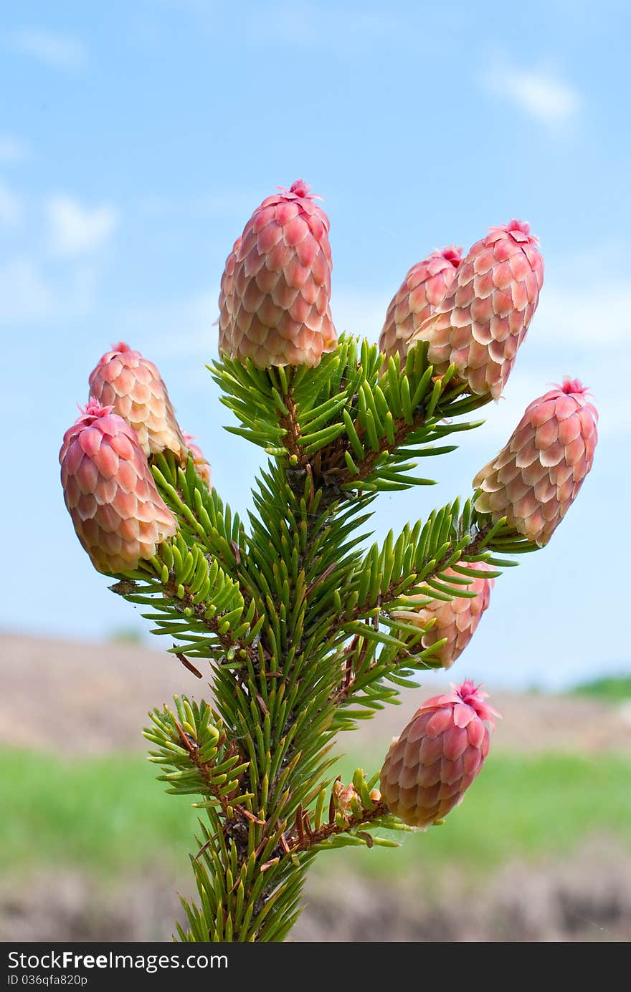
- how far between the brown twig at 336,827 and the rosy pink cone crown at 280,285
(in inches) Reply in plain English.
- The direct distance between the brown twig at 336,827 and the rosy pink cone crown at 280,285 works out to 5.7 inches.
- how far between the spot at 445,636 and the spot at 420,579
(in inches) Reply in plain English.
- The direct distance between the spot at 445,636 and the spot at 420,579 works out to 1.1 inches.
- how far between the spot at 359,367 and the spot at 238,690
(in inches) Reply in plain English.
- The direct distance between the spot at 359,367 and the spot at 238,690 works out to 3.7 inches.
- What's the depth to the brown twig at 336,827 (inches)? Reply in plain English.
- In camera coordinates, the brown twig at 336,827 has a depth of 15.1 inches.
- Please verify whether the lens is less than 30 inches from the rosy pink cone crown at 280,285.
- yes
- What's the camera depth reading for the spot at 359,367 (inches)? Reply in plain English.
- Judging by eye, the spot at 359,367 is 14.8 inches from the camera.
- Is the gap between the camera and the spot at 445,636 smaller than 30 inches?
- yes
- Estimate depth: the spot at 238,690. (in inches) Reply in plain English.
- Relative to the camera, the spot at 238,690 sits at a depth of 15.3 inches.
